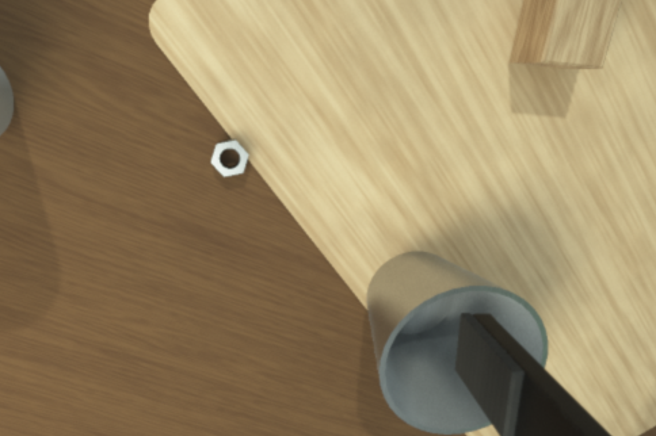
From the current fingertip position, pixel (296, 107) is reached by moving 29 millimeters right, 38 millimeters up and 210 millimeters forward.
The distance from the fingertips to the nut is 202 millimeters.
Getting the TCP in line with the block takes 165 millimeters right and 78 millimeters up.
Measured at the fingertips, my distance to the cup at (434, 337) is 266 millimeters.
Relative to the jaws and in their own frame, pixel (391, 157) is 88 millimeters right, 8 millimeters up and 213 millimeters forward.
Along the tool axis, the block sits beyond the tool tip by 179 millimeters.
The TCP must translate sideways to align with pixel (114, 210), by 82 millimeters left.
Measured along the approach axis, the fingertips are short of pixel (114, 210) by 210 millimeters.
